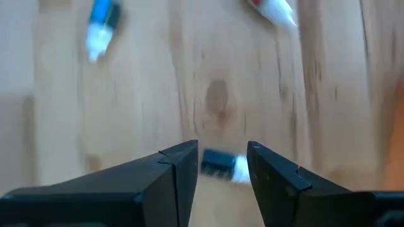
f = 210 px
Up/down (gripper camera) from the gripper axis to the white cap at pixel (241, 169) = Down
required lateral move for the white cap at pixel (241, 169) = Right
